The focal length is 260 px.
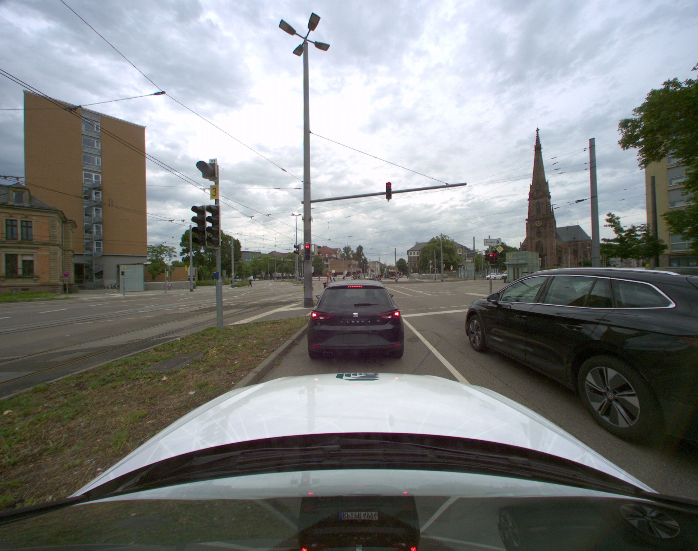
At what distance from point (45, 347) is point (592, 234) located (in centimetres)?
2643

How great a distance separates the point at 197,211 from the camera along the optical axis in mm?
6918

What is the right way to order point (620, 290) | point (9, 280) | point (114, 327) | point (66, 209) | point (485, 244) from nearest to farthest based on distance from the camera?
point (620, 290), point (114, 327), point (485, 244), point (9, 280), point (66, 209)

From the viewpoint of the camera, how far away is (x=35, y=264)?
106 ft

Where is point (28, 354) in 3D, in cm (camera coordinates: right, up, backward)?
(-723, -176, -580)

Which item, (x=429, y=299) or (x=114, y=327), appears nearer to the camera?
(x=114, y=327)

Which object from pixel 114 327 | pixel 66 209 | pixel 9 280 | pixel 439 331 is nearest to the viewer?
pixel 439 331

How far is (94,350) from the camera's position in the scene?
5978 millimetres

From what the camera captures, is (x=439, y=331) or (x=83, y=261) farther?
(x=83, y=261)

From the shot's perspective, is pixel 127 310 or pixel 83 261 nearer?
pixel 127 310

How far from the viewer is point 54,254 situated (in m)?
33.5

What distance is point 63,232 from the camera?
127ft

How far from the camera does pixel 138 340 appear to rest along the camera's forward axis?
6936mm

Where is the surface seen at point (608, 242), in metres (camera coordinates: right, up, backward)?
(20.06, 2.44, -20.60)

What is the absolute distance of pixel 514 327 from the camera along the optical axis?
13.2 ft

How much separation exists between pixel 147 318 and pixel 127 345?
217 inches

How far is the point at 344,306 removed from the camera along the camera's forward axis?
4.44 meters

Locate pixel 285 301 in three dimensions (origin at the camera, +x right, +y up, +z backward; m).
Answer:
(-4.62, -1.83, -17.70)

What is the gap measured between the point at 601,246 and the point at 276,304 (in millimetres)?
26038

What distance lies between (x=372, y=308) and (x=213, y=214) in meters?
5.32

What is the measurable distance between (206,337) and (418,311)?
803 centimetres

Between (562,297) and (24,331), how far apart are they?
15.3 m

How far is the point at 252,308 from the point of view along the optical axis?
45.4ft
